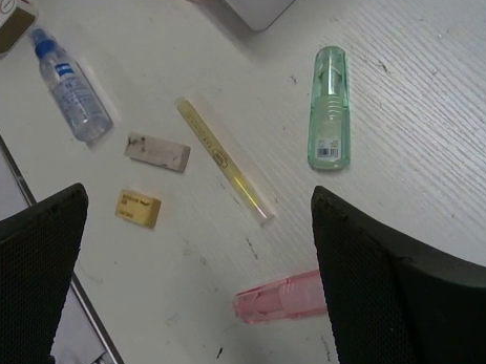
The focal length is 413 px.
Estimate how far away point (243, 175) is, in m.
0.302
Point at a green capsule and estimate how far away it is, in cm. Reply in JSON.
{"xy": [331, 107], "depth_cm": 27.1}
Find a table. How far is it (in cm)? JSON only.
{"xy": [468, 49], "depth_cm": 25.5}
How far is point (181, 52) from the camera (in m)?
0.345
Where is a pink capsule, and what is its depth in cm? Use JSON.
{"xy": [284, 299], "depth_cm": 26.9}
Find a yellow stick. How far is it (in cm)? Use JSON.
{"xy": [226, 159], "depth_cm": 30.4}
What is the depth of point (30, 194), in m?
0.393
